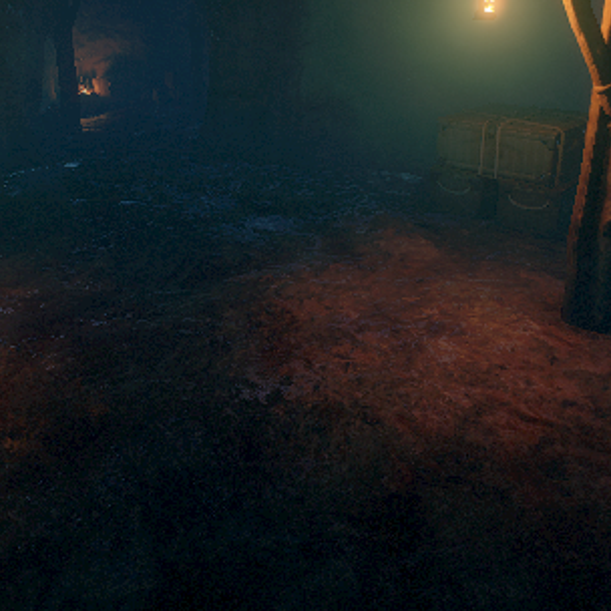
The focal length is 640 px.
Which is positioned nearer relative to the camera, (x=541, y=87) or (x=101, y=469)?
(x=101, y=469)

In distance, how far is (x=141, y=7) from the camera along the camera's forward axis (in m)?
21.7

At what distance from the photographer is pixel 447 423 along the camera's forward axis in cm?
646

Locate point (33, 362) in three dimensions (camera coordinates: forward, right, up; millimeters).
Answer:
(6989, -3006, -616)

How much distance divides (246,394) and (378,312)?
7.91 ft

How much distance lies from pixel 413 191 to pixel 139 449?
8795 mm

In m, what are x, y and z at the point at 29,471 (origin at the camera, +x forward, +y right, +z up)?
(5.64, -2.40, -1.40)

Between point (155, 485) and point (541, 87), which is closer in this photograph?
point (155, 485)

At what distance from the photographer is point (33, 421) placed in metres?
6.13

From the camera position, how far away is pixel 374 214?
1139cm

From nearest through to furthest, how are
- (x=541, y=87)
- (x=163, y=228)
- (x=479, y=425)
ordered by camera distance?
(x=479, y=425)
(x=163, y=228)
(x=541, y=87)

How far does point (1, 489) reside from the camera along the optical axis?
5408 millimetres

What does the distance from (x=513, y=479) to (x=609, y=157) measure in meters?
3.66

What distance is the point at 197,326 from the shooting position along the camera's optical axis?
7611mm

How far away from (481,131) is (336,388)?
608 cm

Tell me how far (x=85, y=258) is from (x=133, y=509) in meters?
5.20

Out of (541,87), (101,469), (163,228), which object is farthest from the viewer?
(541,87)

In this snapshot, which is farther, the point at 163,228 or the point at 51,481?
the point at 163,228

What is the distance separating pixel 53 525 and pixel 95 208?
309 inches

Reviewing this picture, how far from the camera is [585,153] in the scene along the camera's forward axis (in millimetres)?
7340

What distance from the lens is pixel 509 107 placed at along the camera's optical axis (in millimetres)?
12112

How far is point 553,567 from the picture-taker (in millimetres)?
5138

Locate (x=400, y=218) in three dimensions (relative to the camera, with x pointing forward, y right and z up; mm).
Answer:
(11184, 1599, 1546)
